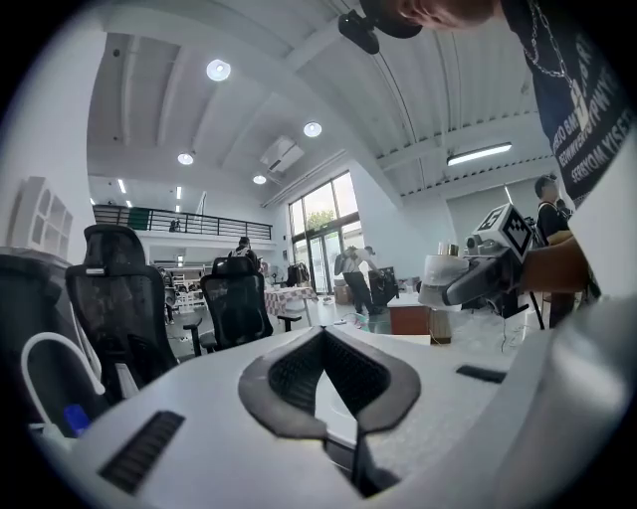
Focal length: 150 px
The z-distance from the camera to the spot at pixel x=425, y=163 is 2.267 m.
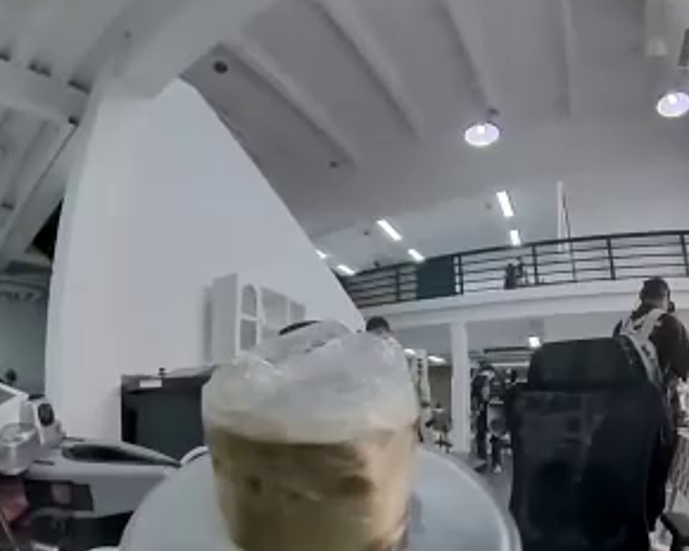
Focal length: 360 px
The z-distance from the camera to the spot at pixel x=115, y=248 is 1.357 m.
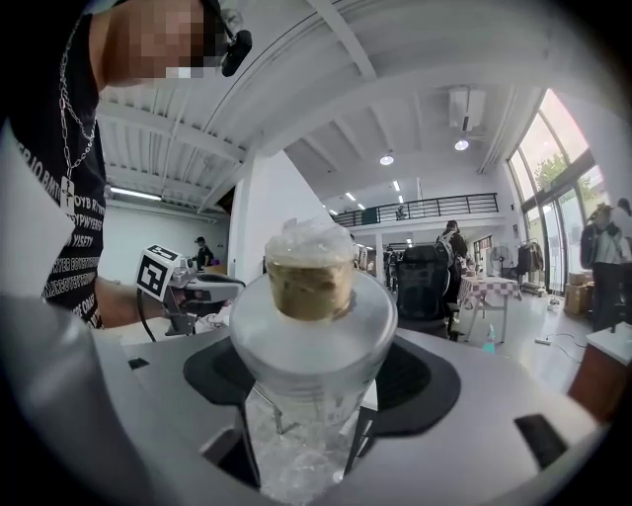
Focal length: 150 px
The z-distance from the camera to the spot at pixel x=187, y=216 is 3.506 m.
